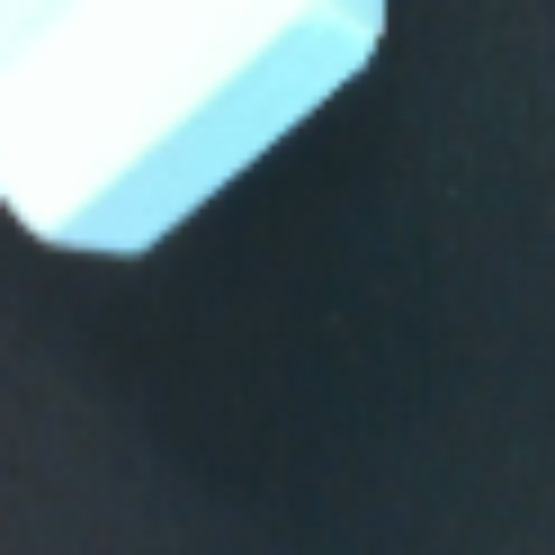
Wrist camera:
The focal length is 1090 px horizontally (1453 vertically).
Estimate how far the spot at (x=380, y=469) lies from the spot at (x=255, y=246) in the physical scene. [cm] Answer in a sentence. Measured in 3D, the distance from the spot at (x=255, y=246) to the spot at (x=380, y=469) is 5.6 centimetres.
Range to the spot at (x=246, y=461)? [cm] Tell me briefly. The depth of the spot at (x=246, y=461) is 26.6 centimetres.
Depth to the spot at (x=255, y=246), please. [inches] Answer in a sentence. Looking through the camera, the spot at (x=255, y=246) is about 9.5 inches away.
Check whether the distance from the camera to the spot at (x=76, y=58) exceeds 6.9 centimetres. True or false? true
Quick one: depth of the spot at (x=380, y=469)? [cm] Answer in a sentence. In this image, the depth of the spot at (x=380, y=469) is roughly 26.6 centimetres.
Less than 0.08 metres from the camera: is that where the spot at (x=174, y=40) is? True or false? false
